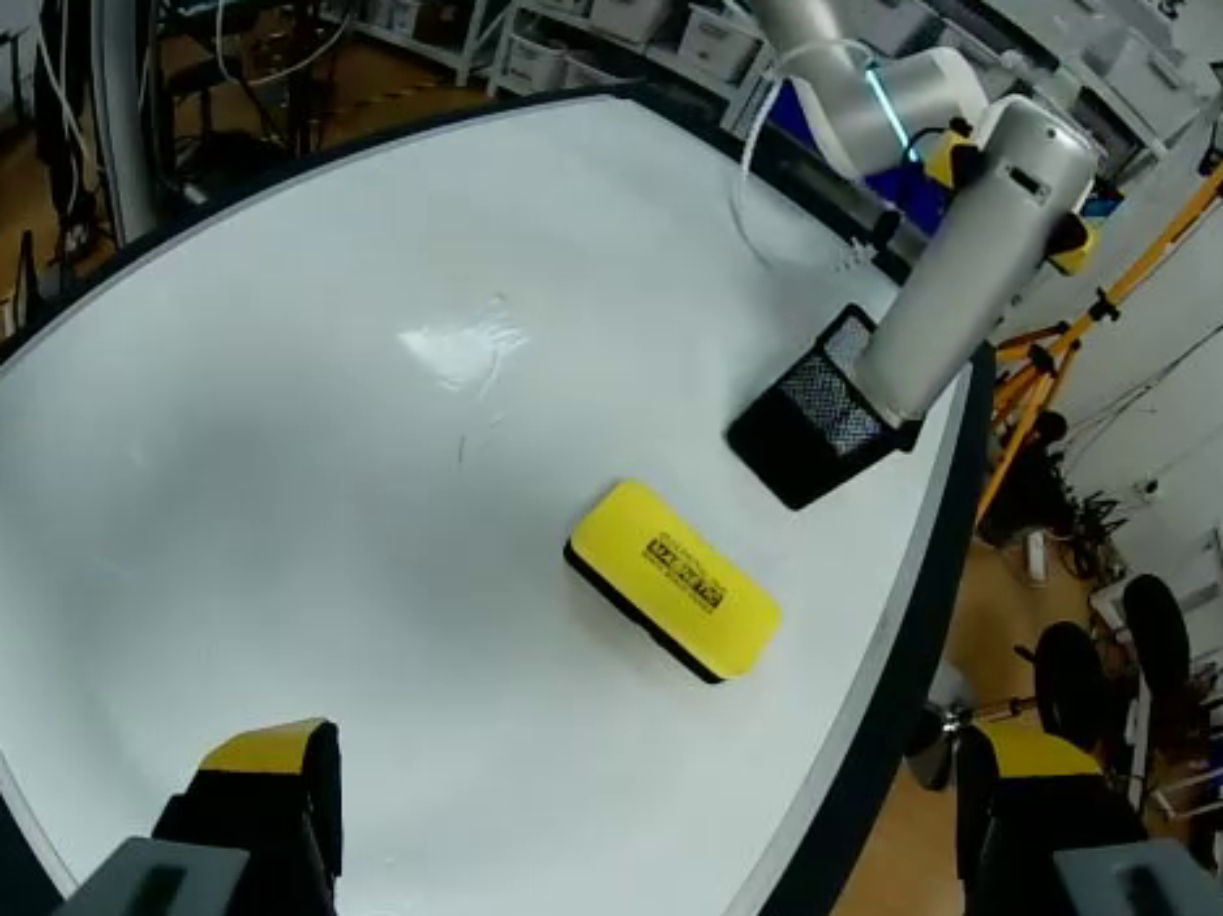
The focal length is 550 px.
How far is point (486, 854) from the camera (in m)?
0.195
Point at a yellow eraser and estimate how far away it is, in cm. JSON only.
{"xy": [645, 559], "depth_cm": 26.6}
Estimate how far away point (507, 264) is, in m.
0.367
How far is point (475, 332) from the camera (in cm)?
32.7
